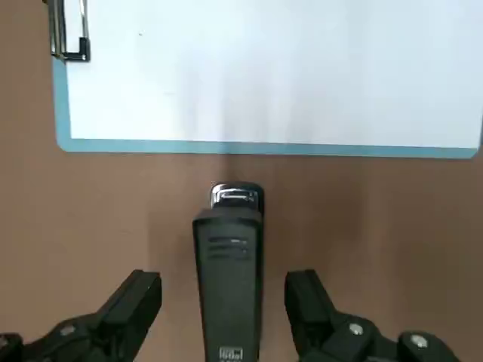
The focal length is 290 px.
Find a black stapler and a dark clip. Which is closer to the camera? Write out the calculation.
Black stapler: pixel (229, 256), depth ~ 14.3 cm
Dark clip: pixel (69, 33), depth ~ 20.4 cm
Compare the depths: 14.3 < 20.4
Closer to the camera: black stapler
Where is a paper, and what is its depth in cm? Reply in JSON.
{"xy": [272, 68], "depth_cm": 20.6}
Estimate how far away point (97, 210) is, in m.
0.223
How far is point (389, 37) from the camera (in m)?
0.203
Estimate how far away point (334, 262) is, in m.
0.223
